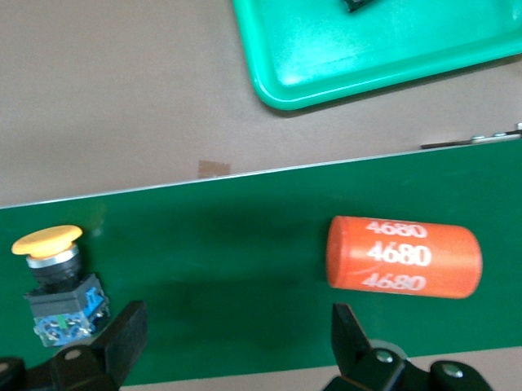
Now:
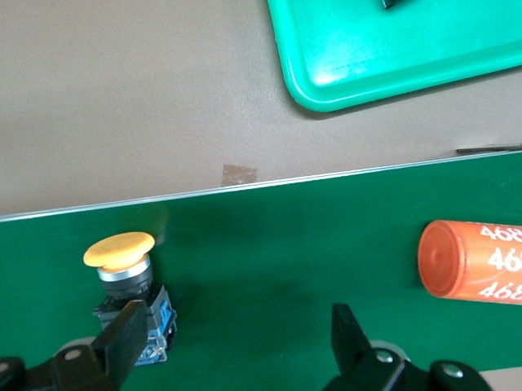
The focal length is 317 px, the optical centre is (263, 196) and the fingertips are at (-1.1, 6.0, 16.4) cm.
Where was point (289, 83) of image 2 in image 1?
[254, 84]
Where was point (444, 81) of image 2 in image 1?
[405, 79]
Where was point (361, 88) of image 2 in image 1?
[325, 87]
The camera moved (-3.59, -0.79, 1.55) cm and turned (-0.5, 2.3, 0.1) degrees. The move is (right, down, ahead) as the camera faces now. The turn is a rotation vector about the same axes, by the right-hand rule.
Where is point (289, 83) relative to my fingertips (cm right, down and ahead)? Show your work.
Same point in image 1: (254, 84)
Lens distortion: small
Without the rotation = (254, 84) rotated by (0.5, -2.3, -0.1) degrees = (241, 81)
Parallax in x = 241 − 289 = -48 px
Pixels from centre = 241 − 263 = -22 px
Depth = (focal length × move right − pixels from centre × move ahead) ÷ parallax = (317 × (-3.59) − (-22) × 1.55) ÷ (-48) = (-1138.03 − (-34.1)) ÷ (-48) = -1103.93 ÷ (-48) = 23.0 cm
Right of the camera = (x − centre x) × depth ÷ focal length = (289 − 263) × 23.0 ÷ 317 = 1.9 cm
Down from the camera = (y − centre y) × depth ÷ focal length = (83 − 196) × 23.0 ÷ 317 = -8.2 cm
From the fingertips = (right, down, depth) − fingertips = (1.9, -8.2, 23.0) − (-1.1, 6.0, 16.4) = (3.0, -14.2, 6.6) cm
Between the fingers? no
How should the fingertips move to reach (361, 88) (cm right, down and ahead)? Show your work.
Same point in image 1: (325, 87)
Lens distortion: small
Without the rotation = (325, 87) rotated by (0.5, -2.3, -0.1) degrees = (312, 85)
Parallax in x = 312 − 361 = -49 px
Pixels from centre = 312 − 263 = 49 px
Depth = (focal length × move right − pixels from centre × move ahead) ÷ parallax = (317 × (-3.59) − 49 × 1.55) ÷ (-49) = (-1138.03 − 75.95) ÷ (-49) = -1213.98 ÷ (-49) = 24.8 cm
Right of the camera ≈ 7.8 cm
Down from the camera ≈ -8.6 cm
From the fingertips = (right, down, depth) − fingertips = (7.8, -8.6, 24.8) − (-1.1, 6.0, 16.4) = (8.9, -14.6, 8.4) cm
Between the fingers? no
